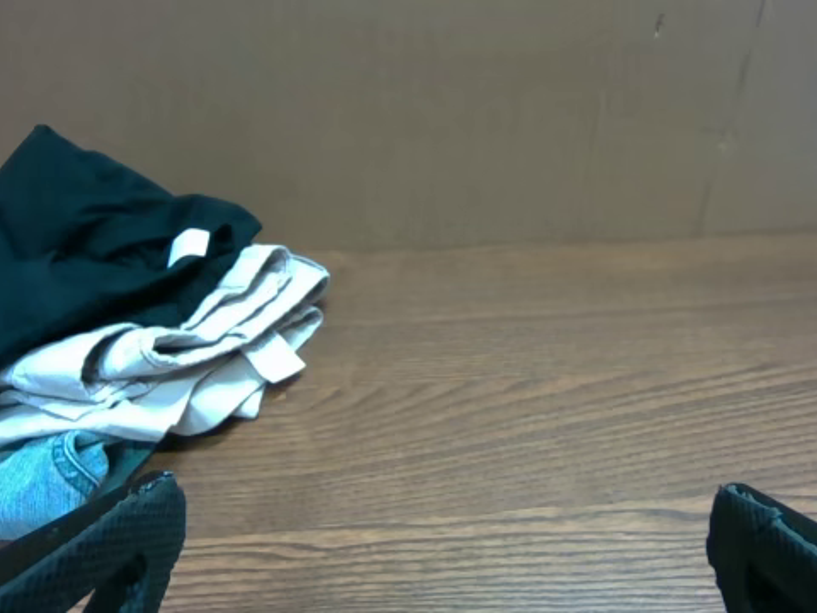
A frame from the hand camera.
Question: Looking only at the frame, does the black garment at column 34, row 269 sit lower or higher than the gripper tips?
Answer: higher

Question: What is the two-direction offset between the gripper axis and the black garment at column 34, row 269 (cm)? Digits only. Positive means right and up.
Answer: [-25.4, -5.4]

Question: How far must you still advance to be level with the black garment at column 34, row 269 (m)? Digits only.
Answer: 0.238

